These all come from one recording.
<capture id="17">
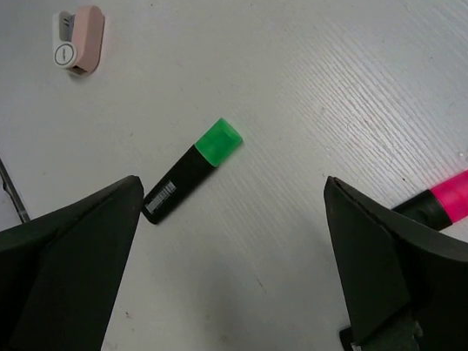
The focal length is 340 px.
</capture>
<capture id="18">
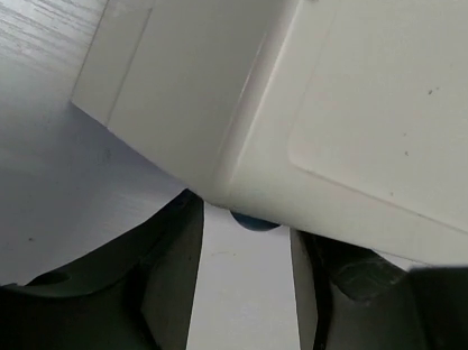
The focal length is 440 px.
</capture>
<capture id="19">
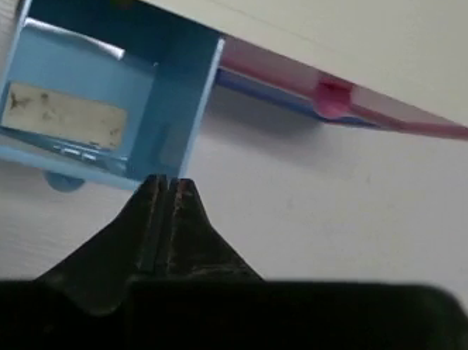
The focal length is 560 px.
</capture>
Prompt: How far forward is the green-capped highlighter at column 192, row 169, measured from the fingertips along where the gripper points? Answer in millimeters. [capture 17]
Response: 79

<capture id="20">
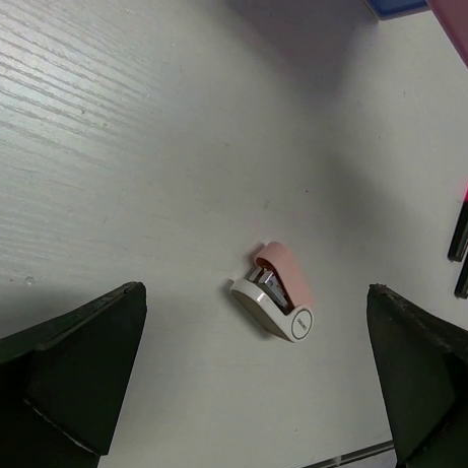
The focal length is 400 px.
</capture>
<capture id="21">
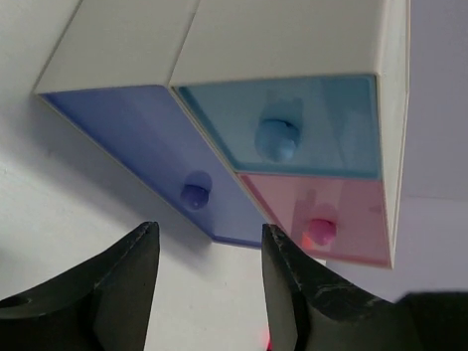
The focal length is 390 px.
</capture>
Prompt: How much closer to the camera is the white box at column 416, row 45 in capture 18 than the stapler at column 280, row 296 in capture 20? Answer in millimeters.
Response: 167

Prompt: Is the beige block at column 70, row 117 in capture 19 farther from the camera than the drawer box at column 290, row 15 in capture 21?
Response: yep

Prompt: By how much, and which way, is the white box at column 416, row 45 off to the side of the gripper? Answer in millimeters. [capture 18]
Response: right by 37

